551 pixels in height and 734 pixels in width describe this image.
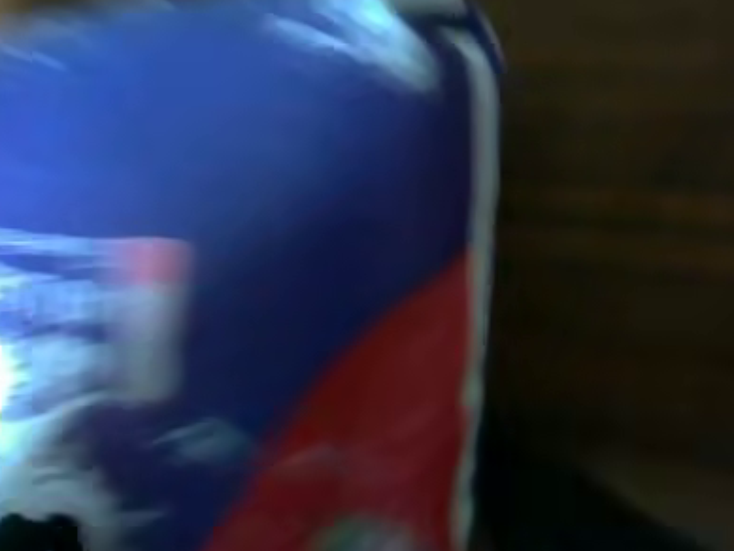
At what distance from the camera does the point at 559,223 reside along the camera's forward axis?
10.1 cm

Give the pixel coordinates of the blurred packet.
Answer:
[142,282]

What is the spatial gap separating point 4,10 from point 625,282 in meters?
0.161

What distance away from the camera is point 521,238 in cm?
10.4

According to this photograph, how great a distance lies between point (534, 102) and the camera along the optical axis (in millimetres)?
100

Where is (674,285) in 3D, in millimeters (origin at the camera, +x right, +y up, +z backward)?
(44, -1, -96)

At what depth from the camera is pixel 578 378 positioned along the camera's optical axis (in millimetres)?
103

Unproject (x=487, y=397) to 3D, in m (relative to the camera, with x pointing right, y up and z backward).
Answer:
(0.020, -0.021, -0.109)

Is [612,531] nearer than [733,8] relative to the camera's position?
Yes

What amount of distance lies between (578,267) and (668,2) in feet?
0.128

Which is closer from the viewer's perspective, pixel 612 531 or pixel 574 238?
pixel 612 531

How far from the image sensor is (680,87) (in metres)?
0.093

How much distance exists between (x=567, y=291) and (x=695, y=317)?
0.67 inches

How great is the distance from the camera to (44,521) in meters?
0.073

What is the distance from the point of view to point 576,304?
0.334 feet

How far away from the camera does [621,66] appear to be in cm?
9.5

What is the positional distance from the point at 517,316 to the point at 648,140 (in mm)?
32
